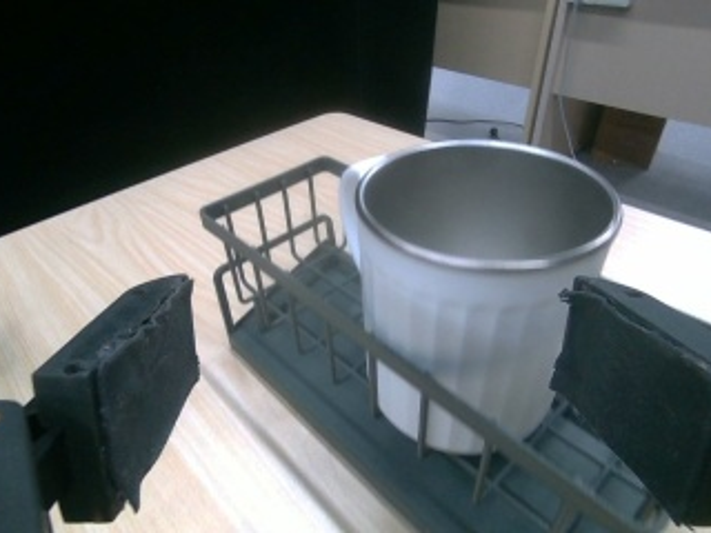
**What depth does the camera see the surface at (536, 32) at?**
157.7cm

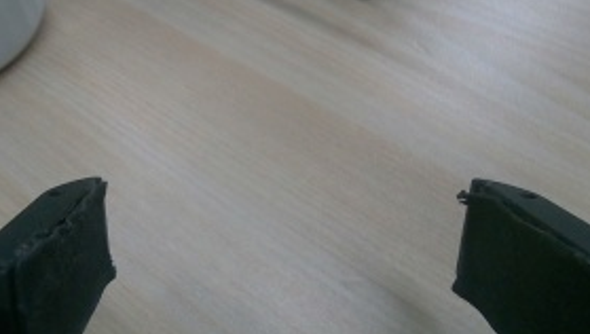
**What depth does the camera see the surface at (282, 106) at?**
15.4cm

